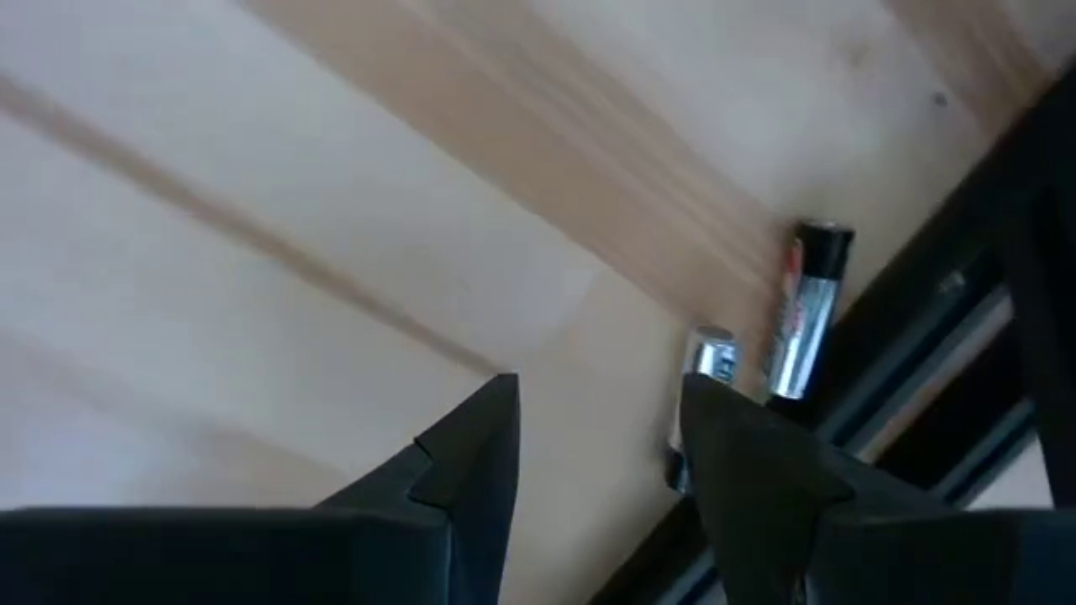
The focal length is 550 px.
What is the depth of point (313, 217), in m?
0.123
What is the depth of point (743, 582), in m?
0.080
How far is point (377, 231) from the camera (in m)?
0.127
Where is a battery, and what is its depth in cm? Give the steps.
Location: (819, 246)
Edge pixels: (781, 395), (826, 223)
Size in the image = sqrt((826 - 781)^2 + (395 - 223)^2) = 178 px
Actual size: about 4.9 cm
Distance from the camera = focal length * actual size / size in the image = 550 * 4.9 / 178 = 15.1 cm
